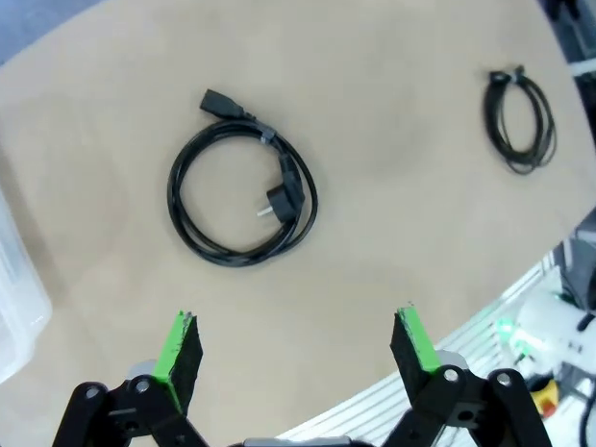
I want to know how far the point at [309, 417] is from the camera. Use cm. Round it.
41 centimetres
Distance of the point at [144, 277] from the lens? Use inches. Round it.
14 inches
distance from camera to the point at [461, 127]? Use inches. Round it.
17 inches
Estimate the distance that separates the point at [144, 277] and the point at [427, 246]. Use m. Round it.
0.34 metres
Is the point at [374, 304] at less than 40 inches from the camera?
Yes
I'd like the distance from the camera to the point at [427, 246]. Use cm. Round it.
43 centimetres
